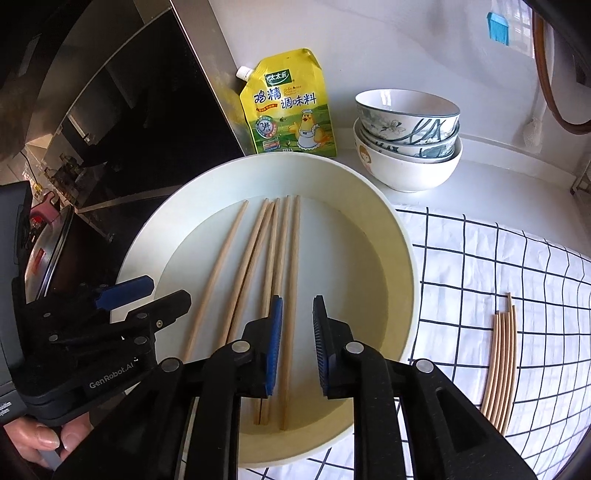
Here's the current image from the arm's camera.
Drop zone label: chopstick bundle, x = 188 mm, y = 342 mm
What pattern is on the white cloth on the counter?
Grid
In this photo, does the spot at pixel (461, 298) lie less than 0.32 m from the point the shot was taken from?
yes
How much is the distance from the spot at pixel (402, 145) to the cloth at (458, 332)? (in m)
0.190
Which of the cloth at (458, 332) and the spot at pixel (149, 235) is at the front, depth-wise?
cloth at (458, 332)
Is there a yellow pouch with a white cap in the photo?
Yes, there is
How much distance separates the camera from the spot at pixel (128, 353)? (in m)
0.075
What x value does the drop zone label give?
188 mm
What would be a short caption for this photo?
Robot gripper over chopsticks in a basin
